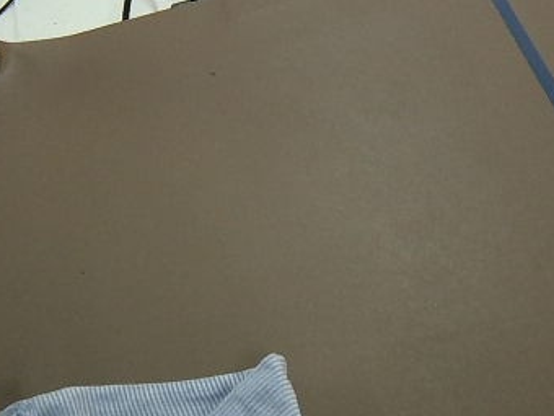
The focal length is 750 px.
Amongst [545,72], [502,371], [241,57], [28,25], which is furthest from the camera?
[28,25]

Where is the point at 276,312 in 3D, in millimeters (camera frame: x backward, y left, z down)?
(-436, 0, 61)

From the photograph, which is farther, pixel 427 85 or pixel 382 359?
pixel 427 85

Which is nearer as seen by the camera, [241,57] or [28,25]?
[241,57]

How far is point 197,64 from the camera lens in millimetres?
558

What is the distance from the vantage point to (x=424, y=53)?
536 millimetres

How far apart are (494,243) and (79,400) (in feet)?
0.837

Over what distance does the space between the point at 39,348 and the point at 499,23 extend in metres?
0.380

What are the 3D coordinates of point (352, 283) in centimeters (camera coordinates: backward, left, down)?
(-44.0, -4.5, 4.4)

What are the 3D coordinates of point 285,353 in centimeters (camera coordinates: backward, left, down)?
(-42.1, -0.5, 8.2)

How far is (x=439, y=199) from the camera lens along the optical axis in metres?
0.465

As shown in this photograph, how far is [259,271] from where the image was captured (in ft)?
1.486

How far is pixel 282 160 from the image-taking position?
0.498m

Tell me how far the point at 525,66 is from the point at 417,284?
0.185 metres

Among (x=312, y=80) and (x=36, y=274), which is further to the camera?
(x=312, y=80)

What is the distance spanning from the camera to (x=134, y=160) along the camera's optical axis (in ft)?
1.686

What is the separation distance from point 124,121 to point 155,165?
4.9 centimetres

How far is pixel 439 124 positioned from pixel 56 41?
0.978ft

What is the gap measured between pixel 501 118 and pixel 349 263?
146mm

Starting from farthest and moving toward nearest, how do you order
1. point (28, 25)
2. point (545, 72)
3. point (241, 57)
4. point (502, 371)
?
point (28, 25) > point (241, 57) > point (545, 72) > point (502, 371)

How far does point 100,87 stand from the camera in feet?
1.827

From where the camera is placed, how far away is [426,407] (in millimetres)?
392

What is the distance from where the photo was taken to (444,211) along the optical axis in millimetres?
460
